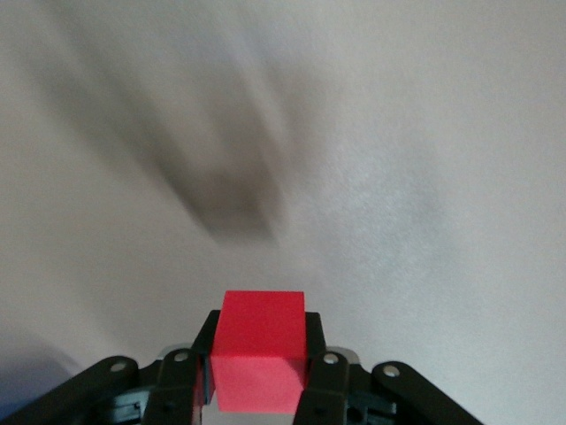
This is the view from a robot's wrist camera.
What depth does the camera see the spot at pixel column 264, row 212 at, in inches? Tell me briefly.
Answer: 7.3 inches from the camera.
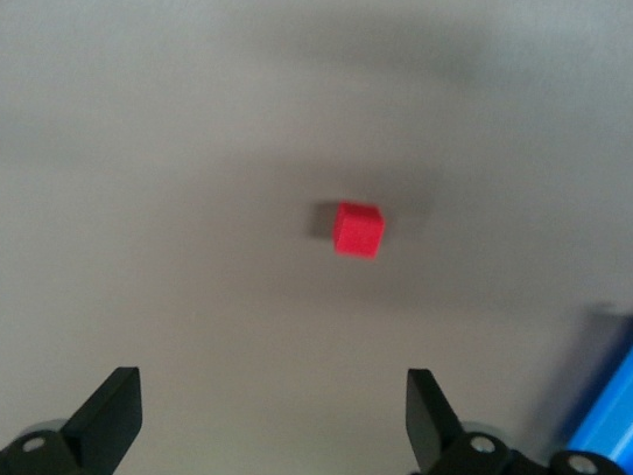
What depth does the camera see the spot at pixel column 35, row 369 at, in inches? Tell me briefly.
Answer: 17.9 inches from the camera.
